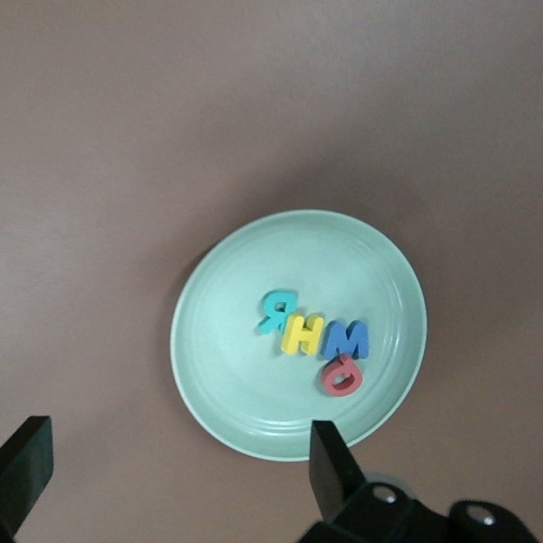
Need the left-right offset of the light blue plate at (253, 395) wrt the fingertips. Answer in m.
right 0.046

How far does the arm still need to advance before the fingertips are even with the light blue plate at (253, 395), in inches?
7.5

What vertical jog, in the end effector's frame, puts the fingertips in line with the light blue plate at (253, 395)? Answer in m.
down 0.052

